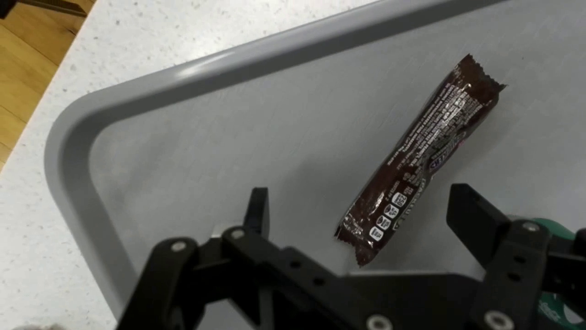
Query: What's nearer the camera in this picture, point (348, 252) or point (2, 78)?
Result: Point (348, 252).
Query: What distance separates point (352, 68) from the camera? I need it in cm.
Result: 21 centimeters.
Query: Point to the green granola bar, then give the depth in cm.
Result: Not found.
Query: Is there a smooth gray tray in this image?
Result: Yes.
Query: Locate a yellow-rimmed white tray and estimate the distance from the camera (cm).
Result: Not found.
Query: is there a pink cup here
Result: No.
